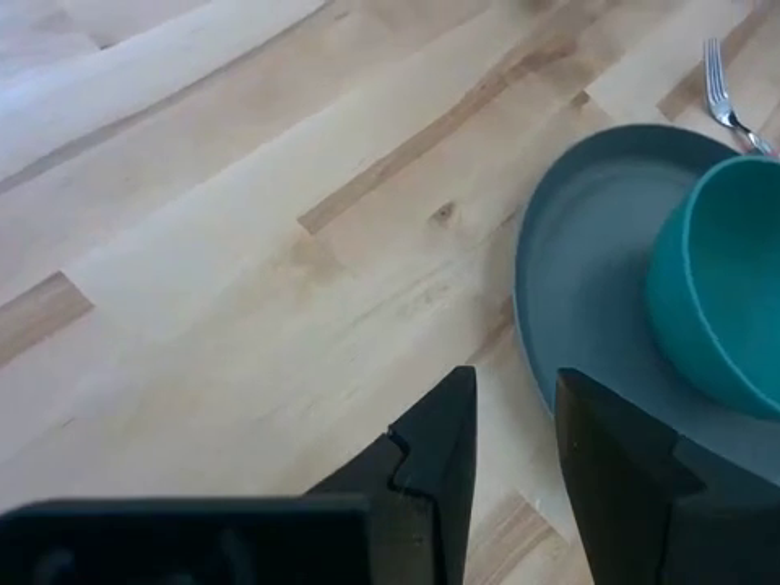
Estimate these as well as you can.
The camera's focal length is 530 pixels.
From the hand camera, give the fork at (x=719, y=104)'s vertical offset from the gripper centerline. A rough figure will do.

Roughly 58 mm up.

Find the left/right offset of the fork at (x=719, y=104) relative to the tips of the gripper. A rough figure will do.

189 mm right, approximately.

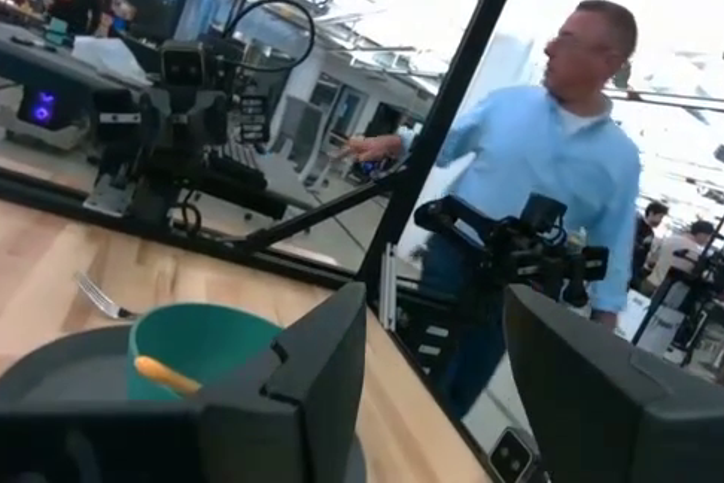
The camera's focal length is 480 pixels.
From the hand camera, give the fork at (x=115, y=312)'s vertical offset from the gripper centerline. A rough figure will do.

Roughly 143 mm down.

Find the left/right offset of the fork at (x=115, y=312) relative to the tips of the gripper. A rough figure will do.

231 mm left, approximately.

